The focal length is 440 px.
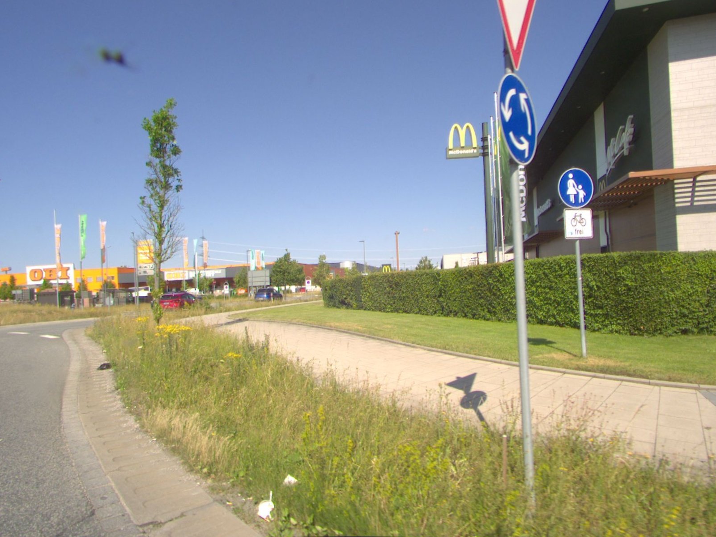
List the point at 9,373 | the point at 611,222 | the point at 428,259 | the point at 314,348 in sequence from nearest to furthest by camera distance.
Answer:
the point at 9,373, the point at 314,348, the point at 611,222, the point at 428,259

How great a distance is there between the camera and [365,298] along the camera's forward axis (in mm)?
19665

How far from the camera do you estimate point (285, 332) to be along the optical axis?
12444 millimetres

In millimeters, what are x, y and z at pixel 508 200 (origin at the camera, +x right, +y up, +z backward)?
(7390, 3229, -21860)

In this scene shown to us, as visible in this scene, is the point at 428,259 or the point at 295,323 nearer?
the point at 295,323

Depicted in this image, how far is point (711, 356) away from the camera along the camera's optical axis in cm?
701

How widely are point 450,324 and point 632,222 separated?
9945mm

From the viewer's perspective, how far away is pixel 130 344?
357 inches

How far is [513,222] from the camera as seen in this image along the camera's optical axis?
21.9 meters

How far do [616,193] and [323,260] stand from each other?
41.8m

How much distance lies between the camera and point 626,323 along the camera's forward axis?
9415mm

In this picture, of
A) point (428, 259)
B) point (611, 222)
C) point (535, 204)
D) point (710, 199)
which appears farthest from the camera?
point (428, 259)

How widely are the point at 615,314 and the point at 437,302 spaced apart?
20.7ft

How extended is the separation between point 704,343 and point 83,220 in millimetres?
50490

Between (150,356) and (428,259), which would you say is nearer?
(150,356)

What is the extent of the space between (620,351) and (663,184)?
9.29m

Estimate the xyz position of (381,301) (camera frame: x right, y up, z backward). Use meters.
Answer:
(0.96, -1.34, -18.46)

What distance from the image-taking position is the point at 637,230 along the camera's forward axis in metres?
17.0

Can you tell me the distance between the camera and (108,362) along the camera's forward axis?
25.7 ft

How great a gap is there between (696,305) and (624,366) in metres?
3.72

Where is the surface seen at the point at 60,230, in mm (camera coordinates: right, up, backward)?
(-28351, 3484, -41438)

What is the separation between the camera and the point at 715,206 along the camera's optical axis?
13.6m

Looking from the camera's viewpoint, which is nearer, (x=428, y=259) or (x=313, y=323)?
(x=313, y=323)
